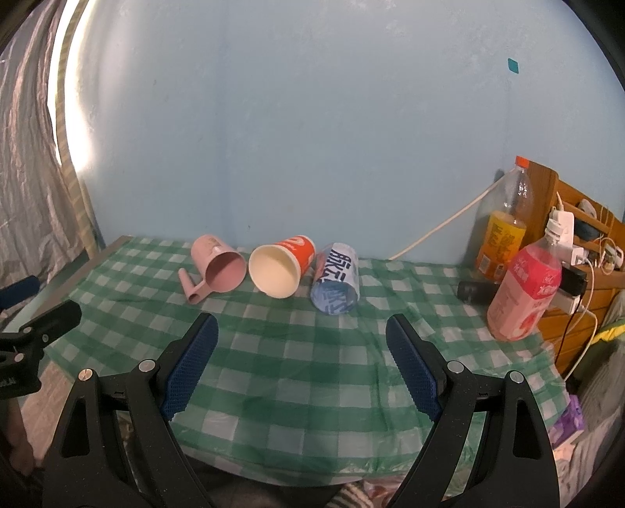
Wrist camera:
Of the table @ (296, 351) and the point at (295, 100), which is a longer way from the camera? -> The point at (295, 100).
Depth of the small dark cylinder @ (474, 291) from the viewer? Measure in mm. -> Approx. 348 mm.
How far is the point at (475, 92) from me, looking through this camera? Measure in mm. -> Approx. 286 mm.
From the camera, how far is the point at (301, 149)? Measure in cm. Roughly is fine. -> Approx. 40 cm.
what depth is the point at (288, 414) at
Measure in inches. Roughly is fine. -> Approx. 8 in.
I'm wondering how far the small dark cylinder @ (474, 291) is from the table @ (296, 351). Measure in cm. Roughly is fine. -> Approx. 32 cm.
